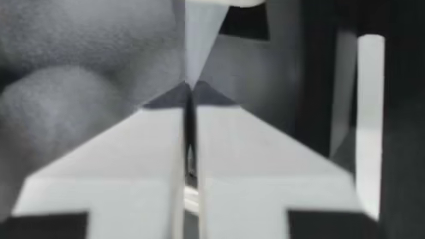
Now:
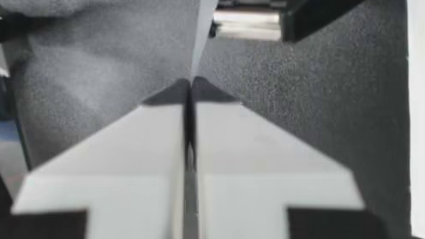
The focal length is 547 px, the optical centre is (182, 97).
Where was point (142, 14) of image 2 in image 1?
[113, 106]
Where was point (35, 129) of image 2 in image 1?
[8, 183]
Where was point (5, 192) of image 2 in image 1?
out of view
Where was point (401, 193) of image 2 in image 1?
out of view
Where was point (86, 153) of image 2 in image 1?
on the gripper
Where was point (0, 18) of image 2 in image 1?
out of view
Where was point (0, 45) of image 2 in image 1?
out of view
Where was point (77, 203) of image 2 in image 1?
on the gripper
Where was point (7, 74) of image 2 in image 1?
out of view
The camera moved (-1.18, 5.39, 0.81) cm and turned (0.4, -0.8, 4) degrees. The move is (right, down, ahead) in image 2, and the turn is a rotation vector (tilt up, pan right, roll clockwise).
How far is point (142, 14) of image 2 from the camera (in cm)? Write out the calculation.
In image 1: (113, 106)
Lens distortion: small
With the camera's turn undone = (113, 106) rotated by (-0.4, 0.8, -4) degrees = (122, 114)
Parallax in y = 114 - 14 = 100 px
Pixels from centre = 114 - 97 = 17 px
Depth = (focal length * move down - pixels from centre * move ahead) / parallax = (547 * 5.39 - 17 * 0.81) / 100 = (2948.33 - 13.77) / 100 = 2934.56 / 100 = 29.3 cm
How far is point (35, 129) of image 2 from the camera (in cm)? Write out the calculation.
In image 1: (8, 183)
Lens distortion: small
With the camera's turn undone = (8, 183) rotated by (-0.4, 0.8, -4) degrees = (23, 198)
Parallax in y = 198 - 129 = 69 px
Pixels from centre = 198 - 97 = 101 px
Depth = (focal length * move down - pixels from centre * move ahead) / parallax = (547 * 5.39 - 101 * 0.81) / 69 = (2948.33 - 81.81) / 69 = 2866.52 / 69 = 41.5 cm
